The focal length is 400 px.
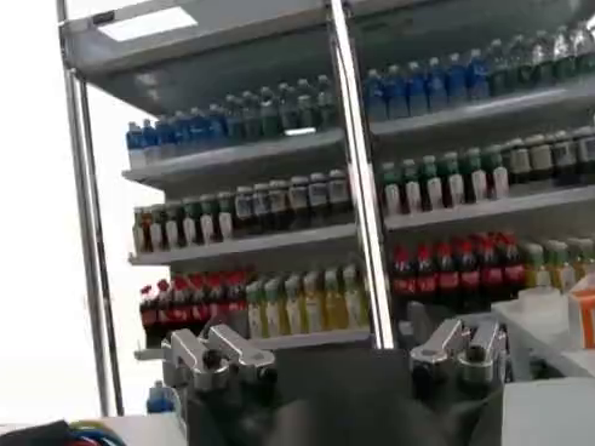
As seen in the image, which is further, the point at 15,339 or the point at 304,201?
the point at 15,339

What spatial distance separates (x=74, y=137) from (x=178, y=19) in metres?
1.160

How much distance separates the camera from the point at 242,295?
1.484 metres

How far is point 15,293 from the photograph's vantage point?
2470 millimetres

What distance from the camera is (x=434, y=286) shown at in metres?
1.321

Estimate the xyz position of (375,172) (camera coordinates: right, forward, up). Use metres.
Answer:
(0.251, 1.283, 0.161)

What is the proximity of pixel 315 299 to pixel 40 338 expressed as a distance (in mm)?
1917

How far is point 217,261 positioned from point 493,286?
113.4 centimetres

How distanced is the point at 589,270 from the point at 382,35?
106.9 cm

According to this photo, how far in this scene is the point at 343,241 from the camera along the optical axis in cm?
172.4

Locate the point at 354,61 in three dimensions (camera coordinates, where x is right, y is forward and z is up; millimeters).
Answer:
(186, 1301, 524)

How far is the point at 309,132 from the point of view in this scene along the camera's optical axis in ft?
4.985

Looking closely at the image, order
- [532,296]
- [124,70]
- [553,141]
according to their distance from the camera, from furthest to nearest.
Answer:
[124,70], [553,141], [532,296]

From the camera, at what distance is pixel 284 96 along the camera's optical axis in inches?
60.80

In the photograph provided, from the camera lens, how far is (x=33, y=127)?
2.484 m

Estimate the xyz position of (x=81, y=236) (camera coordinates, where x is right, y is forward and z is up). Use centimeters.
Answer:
(-122.2, 234.2, -8.0)

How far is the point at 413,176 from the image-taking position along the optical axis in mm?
1391

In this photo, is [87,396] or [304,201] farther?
[87,396]

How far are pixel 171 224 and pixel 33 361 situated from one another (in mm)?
1589

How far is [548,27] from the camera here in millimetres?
1480

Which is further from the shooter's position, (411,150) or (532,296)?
(411,150)

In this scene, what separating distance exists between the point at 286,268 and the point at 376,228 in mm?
617

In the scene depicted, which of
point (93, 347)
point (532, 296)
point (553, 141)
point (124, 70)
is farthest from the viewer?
point (93, 347)
